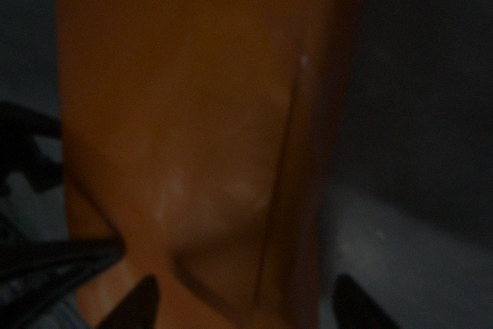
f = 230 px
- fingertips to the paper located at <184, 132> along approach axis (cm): 1.9
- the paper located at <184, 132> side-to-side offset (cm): left 2.1
